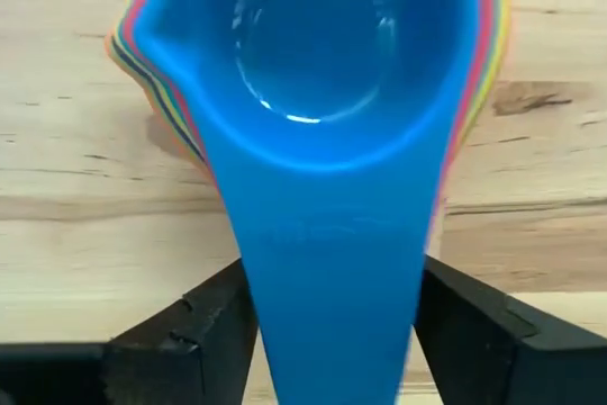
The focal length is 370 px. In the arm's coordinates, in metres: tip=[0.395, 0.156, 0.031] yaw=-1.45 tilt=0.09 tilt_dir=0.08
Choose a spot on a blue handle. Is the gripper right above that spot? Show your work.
Blue handle: at (336, 270)
Where the gripper would land: (337, 265)
Offset right in the image ≈ -0.003 m
Offset up in the image ≈ 0.014 m
Image right, in the arm's axes = (cos(yaw), sin(yaw)) = (cos(-1.45), sin(-1.45)) = (0.121, -0.993)
Image up, in the arm's axes = (-sin(yaw), cos(yaw)) = (0.993, 0.121)
Move = offset right * image right + offset up * image up = -0.003 * (0.121, -0.993) + 0.014 * (0.993, 0.121) = (0.014, 0.005) m
New position = tip + move = (0.395, 0.156) + (0.014, 0.005) = (0.409, 0.161) m
Distance to move = sqrt(0.014^2 + 0.005^2) = 0.015 m
Lined up (within 0.02 m)? 0.015 < 0.02, so yes
